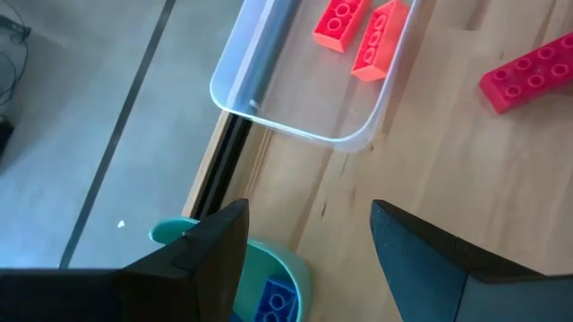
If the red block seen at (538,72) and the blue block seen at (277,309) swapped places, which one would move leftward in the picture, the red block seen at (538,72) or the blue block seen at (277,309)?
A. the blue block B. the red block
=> B
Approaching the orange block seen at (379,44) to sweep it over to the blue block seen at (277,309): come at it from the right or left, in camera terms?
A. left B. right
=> B
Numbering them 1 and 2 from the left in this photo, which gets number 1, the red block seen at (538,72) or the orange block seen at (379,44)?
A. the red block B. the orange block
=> B
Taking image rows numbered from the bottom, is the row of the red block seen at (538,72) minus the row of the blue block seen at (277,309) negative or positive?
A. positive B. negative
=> A
